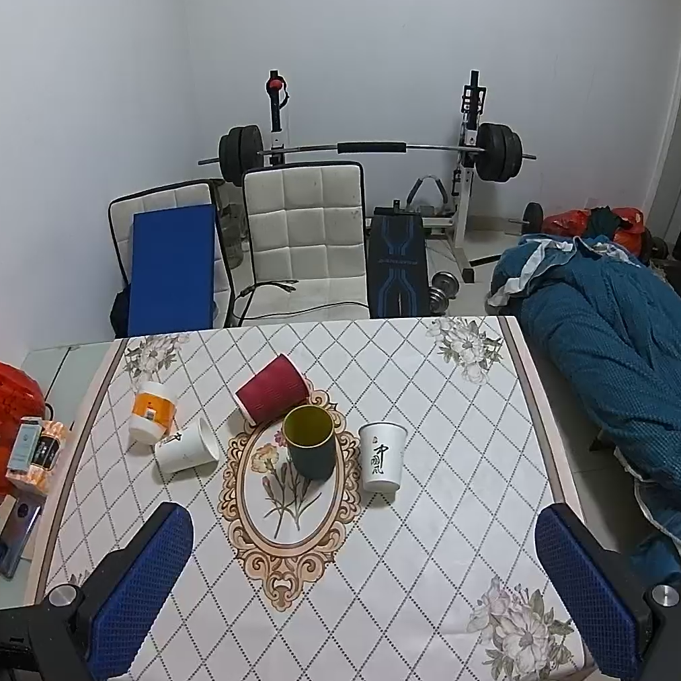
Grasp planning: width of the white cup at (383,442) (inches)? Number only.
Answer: 2.4
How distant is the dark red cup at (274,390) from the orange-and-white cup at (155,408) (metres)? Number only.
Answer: 0.206
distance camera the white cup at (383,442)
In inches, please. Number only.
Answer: 22.9
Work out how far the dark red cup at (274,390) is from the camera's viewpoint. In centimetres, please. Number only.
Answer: 64.3
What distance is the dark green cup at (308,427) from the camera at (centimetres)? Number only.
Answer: 57.6
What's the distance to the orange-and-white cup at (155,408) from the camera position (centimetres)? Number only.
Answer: 62.4
